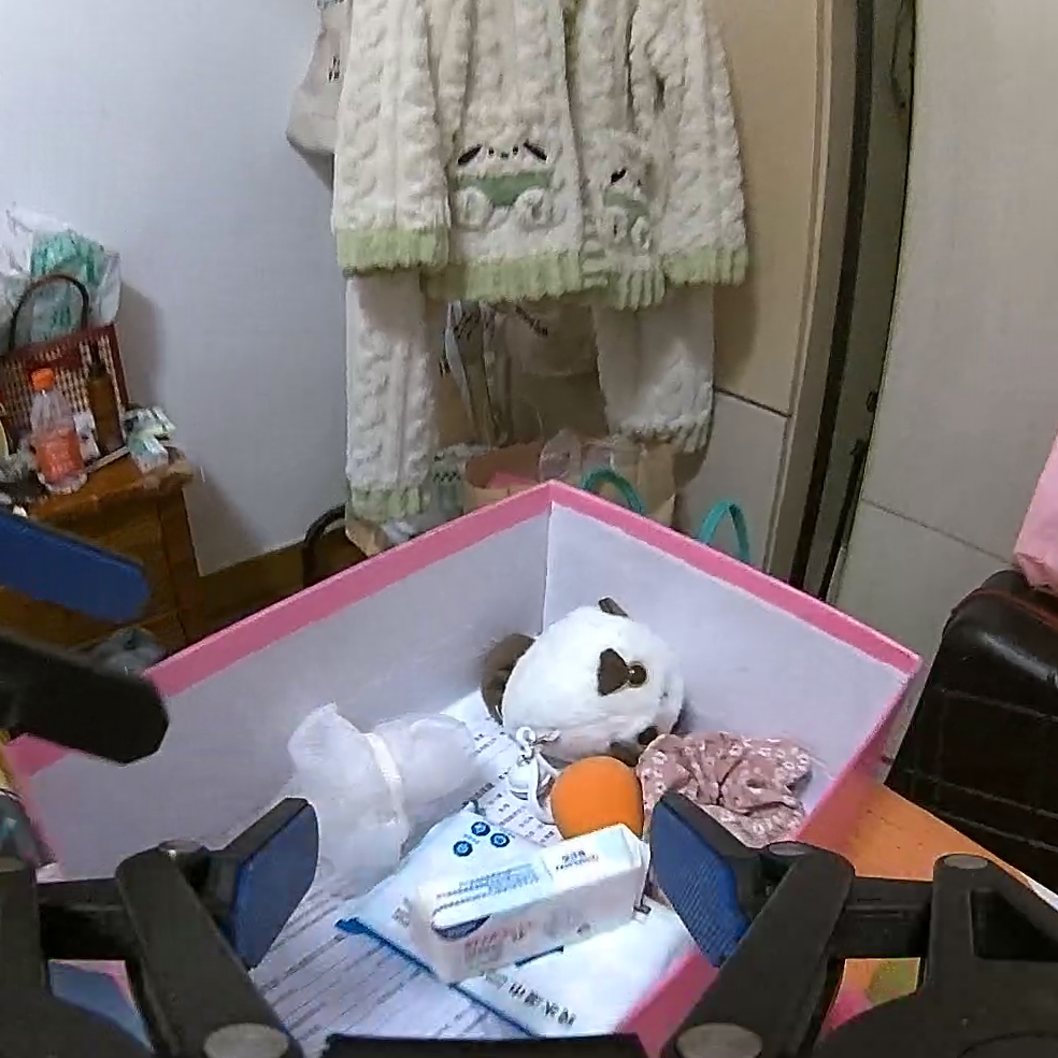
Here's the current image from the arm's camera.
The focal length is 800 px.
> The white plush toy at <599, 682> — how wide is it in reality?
Around 7.0 centimetres
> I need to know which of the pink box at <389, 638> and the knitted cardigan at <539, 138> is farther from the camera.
The knitted cardigan
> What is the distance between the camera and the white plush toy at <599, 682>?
Around 34.6 centimetres
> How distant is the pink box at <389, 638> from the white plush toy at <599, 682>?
Around 9.9 centimetres
